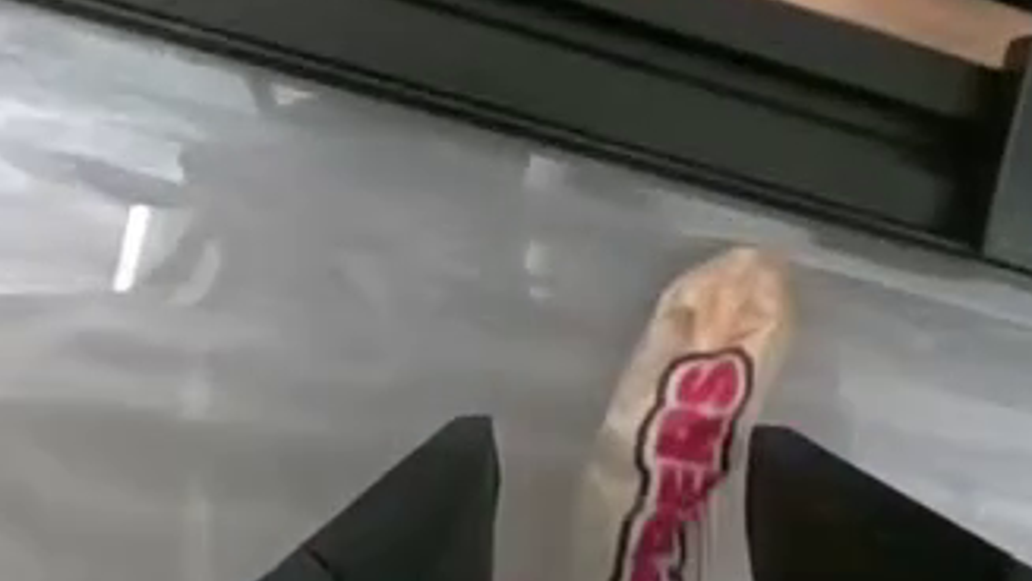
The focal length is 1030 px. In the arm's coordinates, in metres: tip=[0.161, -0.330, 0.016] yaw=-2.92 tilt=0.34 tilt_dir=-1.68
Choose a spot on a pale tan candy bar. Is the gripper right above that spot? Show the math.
Pale tan candy bar: pixel (648, 566)
Where the gripper would land: (602, 430)
Gap right in the image ~ 0.005 m
Gap up in the image ~ -0.017 m
Image right, in the arm's axes = (cos(yaw), sin(yaw)) = (cos(-2.92), sin(-2.92)) = (-0.976, -0.220)
Image up, in the arm's axes = (-sin(yaw), cos(yaw)) = (0.220, -0.976)
Move = gap right * image right + gap up * image up = 0.005 * (-0.976, -0.220) + (-0.017) * (0.220, -0.976) = (-0.009, 0.015) m
Goal = tip + move = (0.161, -0.330) + (-0.009, 0.015) = (0.152, -0.315) m
Length of the move = sqrt((-0.009)**2 + 0.015**2) = 0.017 m
Lined up (within 0.02 m)? 0.017 < 0.02, so yes
